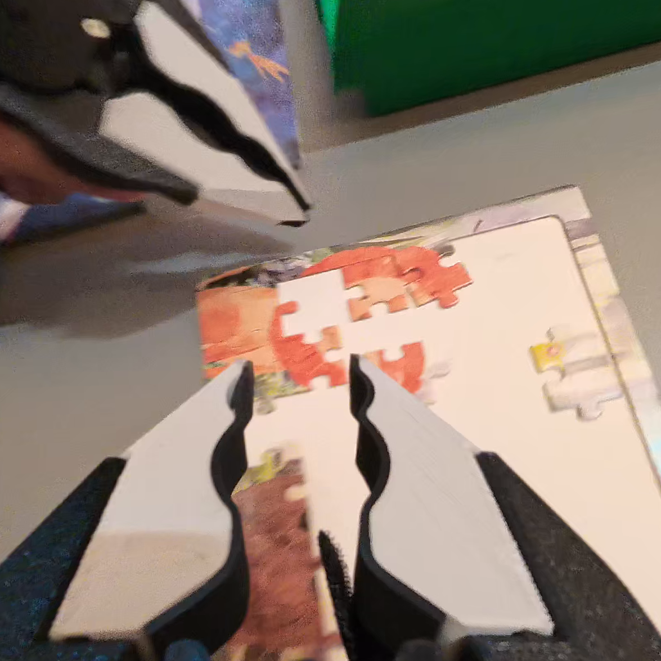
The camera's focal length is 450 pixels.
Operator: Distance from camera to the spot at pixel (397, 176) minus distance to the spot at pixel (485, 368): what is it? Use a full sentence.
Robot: From the viewpoint, the spot at pixel (397, 176) is farther than the spot at pixel (485, 368) by approximately 5.8 centimetres.
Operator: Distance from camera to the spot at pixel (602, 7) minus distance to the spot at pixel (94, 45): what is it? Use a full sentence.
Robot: From the viewpoint, the spot at pixel (602, 7) is farther than the spot at pixel (94, 45) by approximately 9.5 centimetres.
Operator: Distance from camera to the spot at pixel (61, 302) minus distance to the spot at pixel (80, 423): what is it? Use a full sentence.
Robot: From the viewpoint, the spot at pixel (61, 302) is farther than the spot at pixel (80, 423) by approximately 3.8 centimetres.
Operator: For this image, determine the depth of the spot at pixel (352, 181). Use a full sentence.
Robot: The camera sees the spot at pixel (352, 181) at a depth of 29.3 centimetres.
